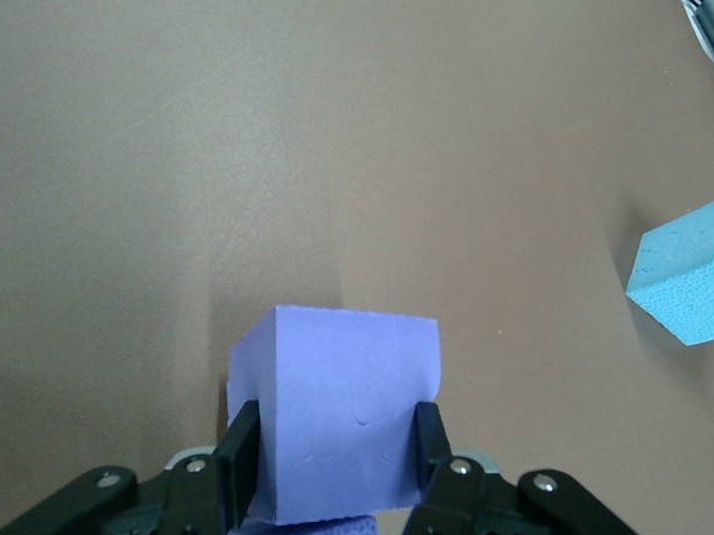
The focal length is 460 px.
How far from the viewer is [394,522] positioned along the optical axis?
200mm

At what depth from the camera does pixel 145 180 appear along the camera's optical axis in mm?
215

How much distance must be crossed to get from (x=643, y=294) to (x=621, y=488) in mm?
122

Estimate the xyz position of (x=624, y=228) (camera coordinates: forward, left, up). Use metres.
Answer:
(0.327, -0.196, 0.028)

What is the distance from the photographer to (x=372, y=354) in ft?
0.475

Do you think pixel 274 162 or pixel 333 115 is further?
pixel 333 115

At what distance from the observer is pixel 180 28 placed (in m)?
0.251

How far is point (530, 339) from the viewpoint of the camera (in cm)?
26.1

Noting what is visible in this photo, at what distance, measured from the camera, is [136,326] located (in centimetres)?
19.2

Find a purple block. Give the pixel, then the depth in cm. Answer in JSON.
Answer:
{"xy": [336, 412], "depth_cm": 13.5}

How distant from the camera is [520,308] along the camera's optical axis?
267mm

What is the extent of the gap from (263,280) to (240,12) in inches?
6.56

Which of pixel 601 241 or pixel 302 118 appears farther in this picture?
pixel 601 241

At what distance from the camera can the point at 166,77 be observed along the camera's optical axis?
23.8 centimetres

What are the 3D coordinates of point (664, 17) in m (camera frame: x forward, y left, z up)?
(0.475, -0.327, 0.266)

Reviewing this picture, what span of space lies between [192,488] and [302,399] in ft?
0.123

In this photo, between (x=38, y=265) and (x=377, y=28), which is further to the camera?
(x=377, y=28)

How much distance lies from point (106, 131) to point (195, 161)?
41mm
